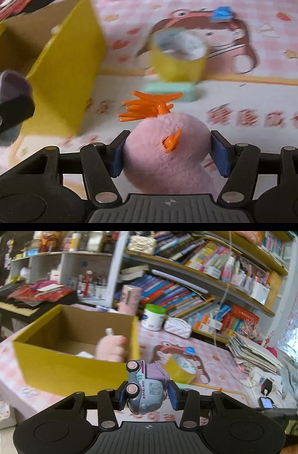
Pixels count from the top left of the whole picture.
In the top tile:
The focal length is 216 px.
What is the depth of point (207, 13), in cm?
45.8
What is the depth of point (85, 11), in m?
0.322
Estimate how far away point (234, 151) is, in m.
0.096
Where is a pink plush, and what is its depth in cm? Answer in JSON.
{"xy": [168, 157], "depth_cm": 10.3}
